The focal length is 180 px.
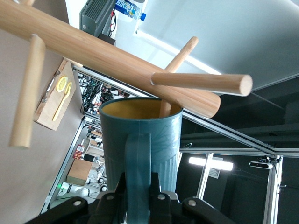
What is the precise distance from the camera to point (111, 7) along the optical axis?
31.09 inches

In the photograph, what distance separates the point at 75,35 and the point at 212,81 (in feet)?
0.34

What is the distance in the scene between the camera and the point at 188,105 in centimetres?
16.1

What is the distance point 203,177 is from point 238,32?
174.2 cm

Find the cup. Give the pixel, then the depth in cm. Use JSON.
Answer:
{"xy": [140, 135], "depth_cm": 13.1}

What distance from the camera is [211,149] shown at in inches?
62.09

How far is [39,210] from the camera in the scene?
5.135ft

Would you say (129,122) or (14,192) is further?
(14,192)

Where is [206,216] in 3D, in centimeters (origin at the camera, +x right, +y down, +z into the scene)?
(3.0, 5.5, 9.6)

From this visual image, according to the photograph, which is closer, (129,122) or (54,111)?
(129,122)

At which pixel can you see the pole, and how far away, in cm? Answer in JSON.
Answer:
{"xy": [107, 56], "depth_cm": 13.9}

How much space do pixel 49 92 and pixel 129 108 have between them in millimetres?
496

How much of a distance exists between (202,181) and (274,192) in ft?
1.67

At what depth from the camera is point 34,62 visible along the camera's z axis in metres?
0.12

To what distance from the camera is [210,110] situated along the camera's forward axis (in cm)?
16.2

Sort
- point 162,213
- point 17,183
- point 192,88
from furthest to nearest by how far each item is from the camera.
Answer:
point 17,183 > point 192,88 > point 162,213

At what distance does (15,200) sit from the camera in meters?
0.75

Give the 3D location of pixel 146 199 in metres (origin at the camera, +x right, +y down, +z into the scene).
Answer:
(-0.003, 0.059, 0.124)

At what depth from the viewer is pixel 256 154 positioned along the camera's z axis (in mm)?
1147
